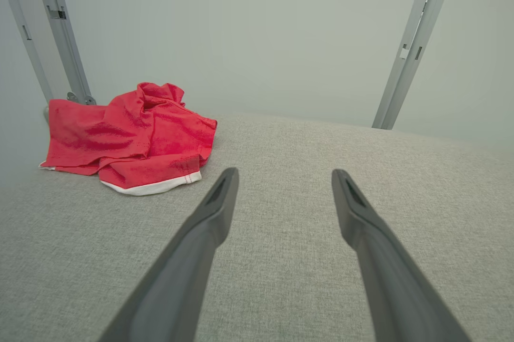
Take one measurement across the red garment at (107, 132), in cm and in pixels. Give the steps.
True size ≈ 21.0 cm
Opposite edges: (49, 124), (211, 148)
Apparent size = √((211 − 49)² + (148 − 124)²) = 164 px
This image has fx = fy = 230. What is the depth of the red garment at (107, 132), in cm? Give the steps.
Distance from the camera = focal length × true size / apparent size = 230 × 21.0 / 164 = 29.5 cm
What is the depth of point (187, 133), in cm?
31.2
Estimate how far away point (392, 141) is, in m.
0.410
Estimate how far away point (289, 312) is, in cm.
16.7
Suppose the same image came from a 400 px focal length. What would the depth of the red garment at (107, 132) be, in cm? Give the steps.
Distance from the camera = focal length × true size / apparent size = 400 × 21.0 / 164 = 51.2 cm
